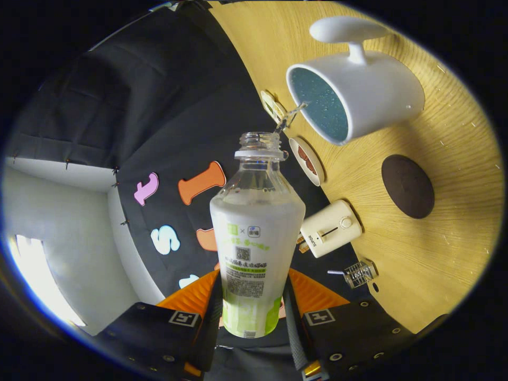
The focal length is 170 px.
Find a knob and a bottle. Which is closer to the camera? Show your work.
Knob: pixel (346, 222), depth ≈ 37.0 cm
Bottle: pixel (256, 233), depth ≈ 8.7 cm
Compare the depths: 8.7 < 37.0
Closer to the camera: bottle
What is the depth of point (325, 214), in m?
0.404
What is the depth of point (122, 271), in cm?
180.5
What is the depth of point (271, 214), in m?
0.085
